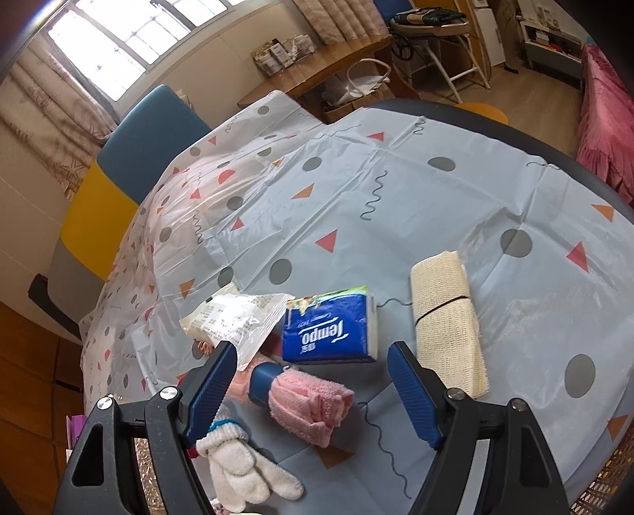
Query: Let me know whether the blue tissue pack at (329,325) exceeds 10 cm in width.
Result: no
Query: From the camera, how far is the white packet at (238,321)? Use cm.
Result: roughly 19.5 cm
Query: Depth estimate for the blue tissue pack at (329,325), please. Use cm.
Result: roughly 17.4 cm
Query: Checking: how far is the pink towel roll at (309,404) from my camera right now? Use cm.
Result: roughly 14.1 cm
